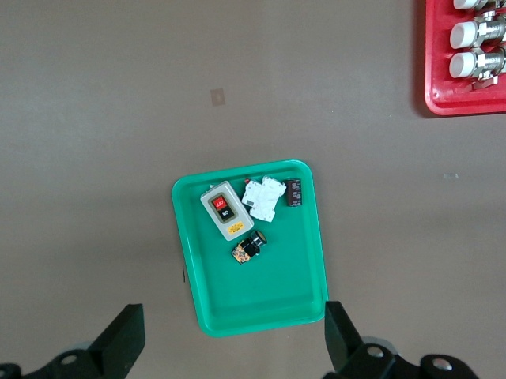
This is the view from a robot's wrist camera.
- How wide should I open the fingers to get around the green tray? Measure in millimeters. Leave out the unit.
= 265
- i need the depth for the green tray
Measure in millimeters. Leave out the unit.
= 633
